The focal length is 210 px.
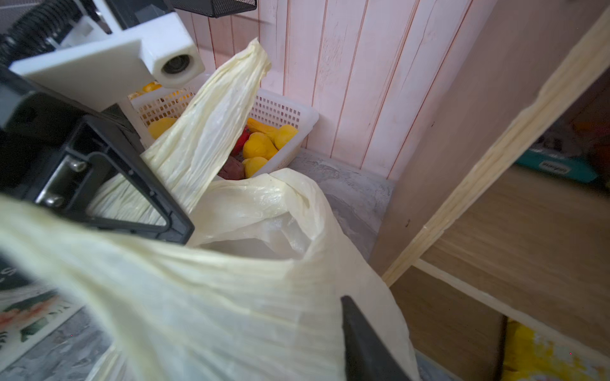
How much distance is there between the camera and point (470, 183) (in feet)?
0.369

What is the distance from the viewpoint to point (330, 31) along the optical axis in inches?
15.43

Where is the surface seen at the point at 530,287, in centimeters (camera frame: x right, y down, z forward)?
(17.5, 6.8, 15.5)

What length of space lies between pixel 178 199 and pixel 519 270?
0.254m

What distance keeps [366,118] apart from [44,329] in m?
0.587

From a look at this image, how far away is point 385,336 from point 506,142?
0.104 metres

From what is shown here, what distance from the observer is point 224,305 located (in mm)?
89

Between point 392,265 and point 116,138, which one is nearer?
point 116,138

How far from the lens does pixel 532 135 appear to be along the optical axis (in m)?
0.089

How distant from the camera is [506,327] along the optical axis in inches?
10.72

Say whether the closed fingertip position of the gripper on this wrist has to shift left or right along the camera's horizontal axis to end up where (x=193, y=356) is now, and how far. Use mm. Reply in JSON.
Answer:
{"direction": "left", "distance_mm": 35}

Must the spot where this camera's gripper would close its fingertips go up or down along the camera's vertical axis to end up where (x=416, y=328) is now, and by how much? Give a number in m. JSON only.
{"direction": "down", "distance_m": 0.118}

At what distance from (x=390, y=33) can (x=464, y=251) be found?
341 mm

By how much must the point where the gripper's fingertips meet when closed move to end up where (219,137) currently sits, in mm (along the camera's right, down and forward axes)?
(-41, -78, 32)

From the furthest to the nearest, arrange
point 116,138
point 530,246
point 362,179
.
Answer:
point 362,179 → point 530,246 → point 116,138

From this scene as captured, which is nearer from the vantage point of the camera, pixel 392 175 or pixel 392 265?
pixel 392 265

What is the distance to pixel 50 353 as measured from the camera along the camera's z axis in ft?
0.834

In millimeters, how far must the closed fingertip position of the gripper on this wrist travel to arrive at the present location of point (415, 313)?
271

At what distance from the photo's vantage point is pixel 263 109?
1.670 ft

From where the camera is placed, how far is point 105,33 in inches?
4.76

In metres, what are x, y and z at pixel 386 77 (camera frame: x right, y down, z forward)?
(0.177, -0.188, 0.391)

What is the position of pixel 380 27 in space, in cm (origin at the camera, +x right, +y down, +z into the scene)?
(15.1, -25.0, 35.4)

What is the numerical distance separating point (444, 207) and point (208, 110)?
15.0cm

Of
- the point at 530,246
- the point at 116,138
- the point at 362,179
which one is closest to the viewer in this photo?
the point at 116,138

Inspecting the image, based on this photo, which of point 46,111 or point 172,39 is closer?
point 46,111

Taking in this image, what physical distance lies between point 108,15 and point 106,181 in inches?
3.42

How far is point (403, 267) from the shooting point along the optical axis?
0.585 feet
